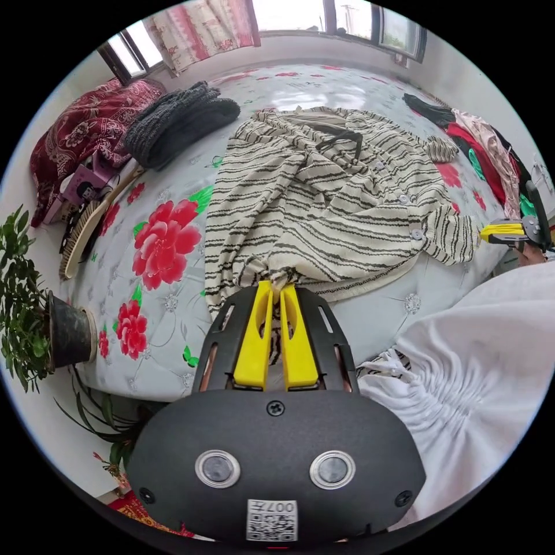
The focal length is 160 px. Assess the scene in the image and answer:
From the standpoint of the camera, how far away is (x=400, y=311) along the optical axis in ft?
0.730

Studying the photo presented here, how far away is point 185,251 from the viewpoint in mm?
293

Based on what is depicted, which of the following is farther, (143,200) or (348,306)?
(143,200)

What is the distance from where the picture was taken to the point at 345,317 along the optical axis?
0.230m

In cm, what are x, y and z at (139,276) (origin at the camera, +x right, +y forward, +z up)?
(-33.4, 30.1, 1.3)

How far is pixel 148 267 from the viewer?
11.84 inches

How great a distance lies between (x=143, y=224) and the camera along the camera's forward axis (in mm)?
327

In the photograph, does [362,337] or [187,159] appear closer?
[362,337]

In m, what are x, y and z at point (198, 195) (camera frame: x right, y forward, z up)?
(-0.187, 0.316, 0.200)

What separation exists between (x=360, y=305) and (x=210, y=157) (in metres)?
0.502

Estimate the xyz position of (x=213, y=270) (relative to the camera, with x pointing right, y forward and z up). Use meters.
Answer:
(-0.109, 0.257, 0.019)

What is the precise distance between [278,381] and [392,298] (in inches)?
8.90

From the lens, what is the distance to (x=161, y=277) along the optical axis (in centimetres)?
29.2

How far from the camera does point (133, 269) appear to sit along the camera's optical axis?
12.10 inches

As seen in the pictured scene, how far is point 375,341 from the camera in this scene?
22.2 centimetres

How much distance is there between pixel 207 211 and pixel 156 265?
0.165 m

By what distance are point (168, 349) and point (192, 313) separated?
0.313ft

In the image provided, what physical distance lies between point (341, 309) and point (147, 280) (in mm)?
399

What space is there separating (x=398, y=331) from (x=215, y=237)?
355 millimetres

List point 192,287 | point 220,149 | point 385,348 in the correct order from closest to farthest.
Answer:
1. point 385,348
2. point 192,287
3. point 220,149

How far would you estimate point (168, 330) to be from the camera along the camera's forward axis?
0.267 metres

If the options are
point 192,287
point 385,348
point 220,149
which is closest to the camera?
point 385,348

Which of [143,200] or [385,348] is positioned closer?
[385,348]
